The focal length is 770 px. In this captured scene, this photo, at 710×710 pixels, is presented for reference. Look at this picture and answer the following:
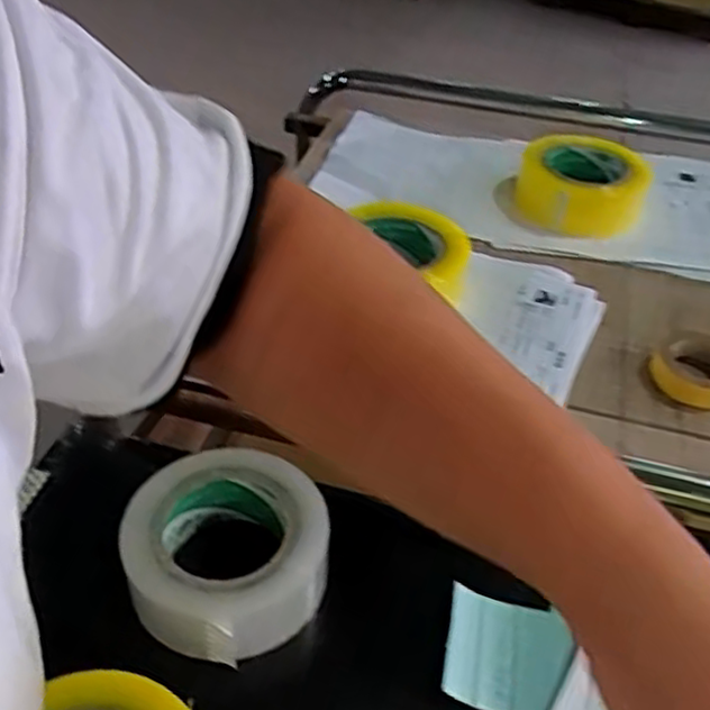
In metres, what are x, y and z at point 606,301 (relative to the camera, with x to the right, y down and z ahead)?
(0.233, -0.050, 0.715)

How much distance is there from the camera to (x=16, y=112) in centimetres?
20.8

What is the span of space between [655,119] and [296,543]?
0.686 m

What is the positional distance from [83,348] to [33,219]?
0.189 ft

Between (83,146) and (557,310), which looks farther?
(557,310)

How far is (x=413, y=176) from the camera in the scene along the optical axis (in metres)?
0.877

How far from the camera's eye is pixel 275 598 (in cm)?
47.1

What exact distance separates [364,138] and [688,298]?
0.396 meters

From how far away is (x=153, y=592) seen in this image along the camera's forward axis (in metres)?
0.455

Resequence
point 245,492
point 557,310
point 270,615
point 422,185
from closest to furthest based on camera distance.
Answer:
point 270,615 → point 245,492 → point 557,310 → point 422,185

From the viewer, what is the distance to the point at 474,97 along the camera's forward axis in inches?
36.46

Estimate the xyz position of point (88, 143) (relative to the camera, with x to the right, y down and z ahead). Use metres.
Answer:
(-0.081, -0.064, 0.230)

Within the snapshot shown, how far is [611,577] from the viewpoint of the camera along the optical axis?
256 millimetres

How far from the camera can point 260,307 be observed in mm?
306

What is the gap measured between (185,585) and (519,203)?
562 millimetres

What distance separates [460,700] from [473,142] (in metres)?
0.643

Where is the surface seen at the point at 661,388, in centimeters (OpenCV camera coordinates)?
(24.6, 2.7, 62.1)

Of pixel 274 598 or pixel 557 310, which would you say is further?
pixel 557 310

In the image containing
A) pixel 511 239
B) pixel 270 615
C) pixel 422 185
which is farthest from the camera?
pixel 422 185

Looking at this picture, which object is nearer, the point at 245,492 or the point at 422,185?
the point at 245,492

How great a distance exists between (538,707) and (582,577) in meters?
0.246

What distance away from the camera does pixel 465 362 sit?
284 mm

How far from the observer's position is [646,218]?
793 millimetres
